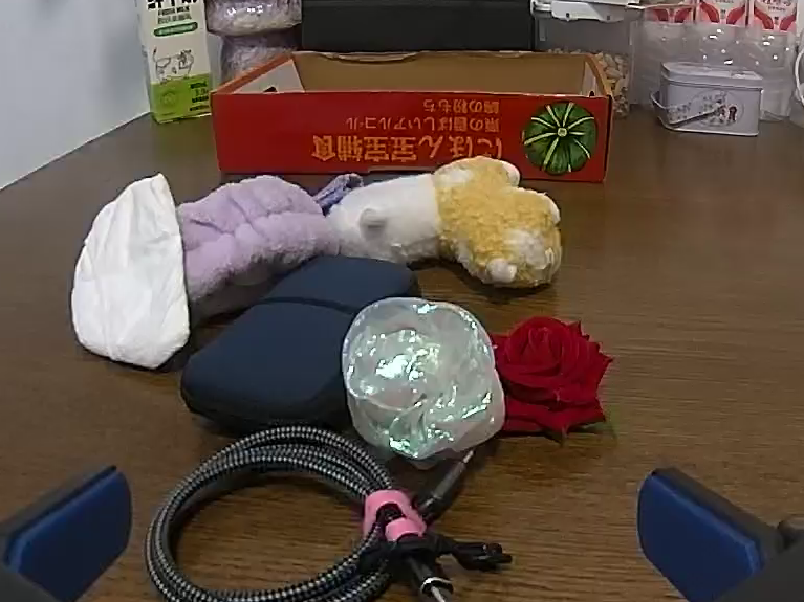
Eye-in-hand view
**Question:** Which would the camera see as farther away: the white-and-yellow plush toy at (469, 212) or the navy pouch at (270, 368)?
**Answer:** That's the white-and-yellow plush toy.

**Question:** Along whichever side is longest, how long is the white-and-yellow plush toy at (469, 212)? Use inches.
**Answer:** Probably 4.8in.

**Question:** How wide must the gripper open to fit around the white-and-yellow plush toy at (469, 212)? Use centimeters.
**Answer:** Roughly 5.8cm.

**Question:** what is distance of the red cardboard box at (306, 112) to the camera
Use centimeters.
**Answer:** Maybe 60.9cm.

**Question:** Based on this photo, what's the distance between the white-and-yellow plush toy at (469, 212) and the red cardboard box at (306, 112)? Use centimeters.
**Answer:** Estimated: 23.8cm.

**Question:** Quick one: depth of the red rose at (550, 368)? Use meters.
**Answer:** 0.305m or so.

